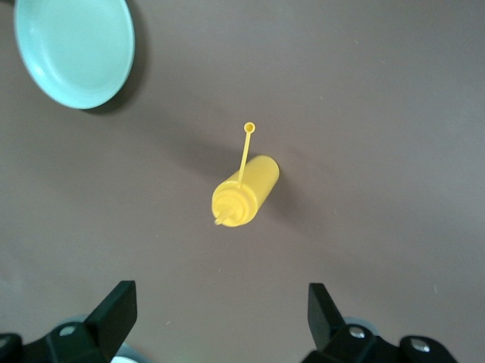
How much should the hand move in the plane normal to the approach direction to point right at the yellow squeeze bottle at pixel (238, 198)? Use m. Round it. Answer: right 0.01, up 0.03
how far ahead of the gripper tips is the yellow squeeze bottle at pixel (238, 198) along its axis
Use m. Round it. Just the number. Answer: 0.12
